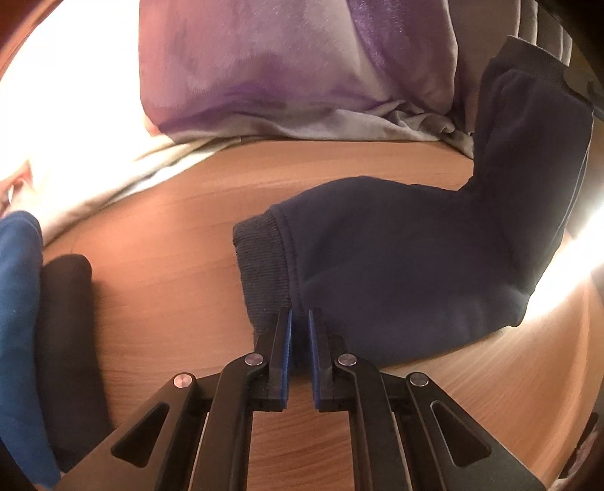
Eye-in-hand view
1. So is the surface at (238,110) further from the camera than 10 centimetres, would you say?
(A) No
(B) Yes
(B)
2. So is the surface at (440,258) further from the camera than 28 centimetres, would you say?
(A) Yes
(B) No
(B)
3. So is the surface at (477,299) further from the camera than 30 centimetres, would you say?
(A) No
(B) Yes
(A)
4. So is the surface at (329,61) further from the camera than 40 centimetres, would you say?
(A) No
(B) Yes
(A)
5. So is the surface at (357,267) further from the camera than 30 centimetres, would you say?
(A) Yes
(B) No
(B)
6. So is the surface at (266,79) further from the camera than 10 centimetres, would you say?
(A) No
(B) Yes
(B)
